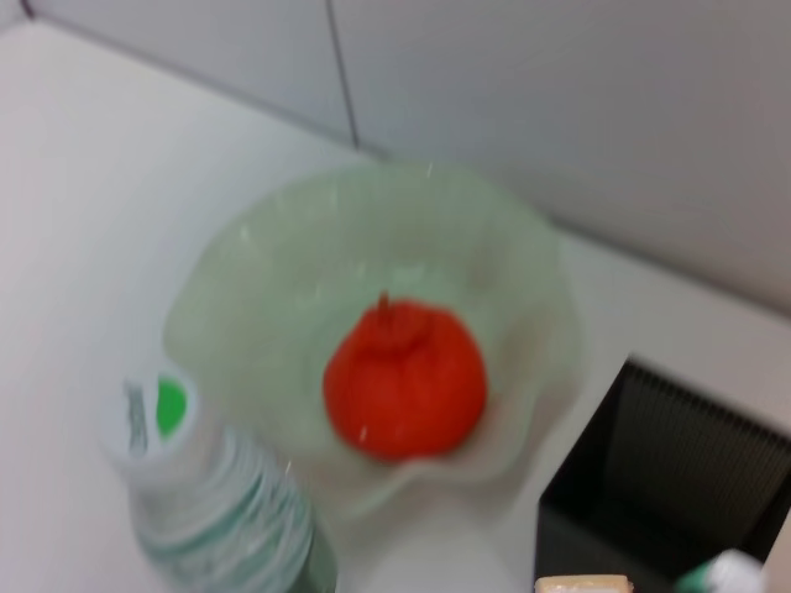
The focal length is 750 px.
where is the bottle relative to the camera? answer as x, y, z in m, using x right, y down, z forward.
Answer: [-0.064, 0.073, 0.250]
